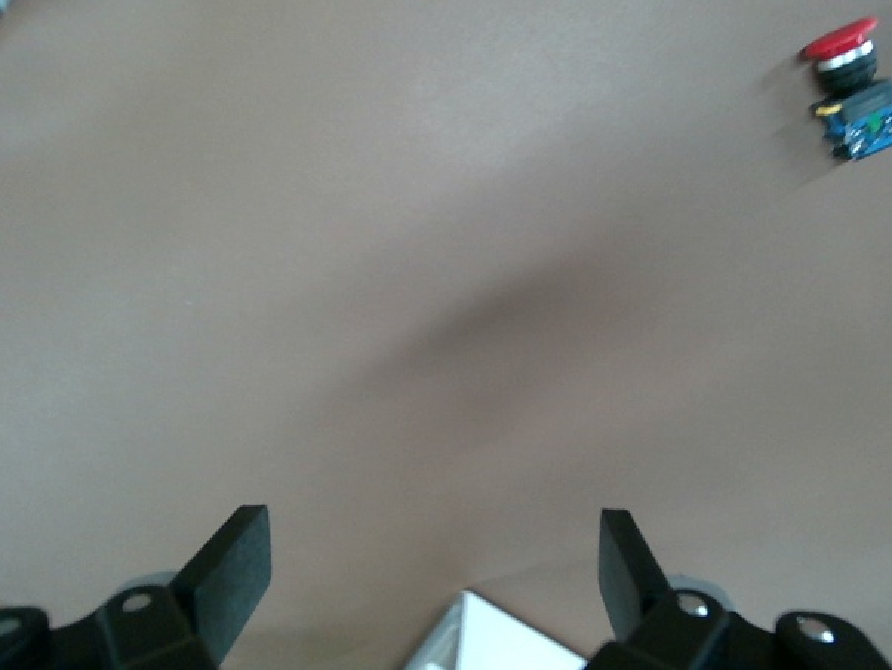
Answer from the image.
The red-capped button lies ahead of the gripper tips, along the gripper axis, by 19.9 cm.
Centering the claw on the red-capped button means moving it 23.6 cm to the right and 20.6 cm up.
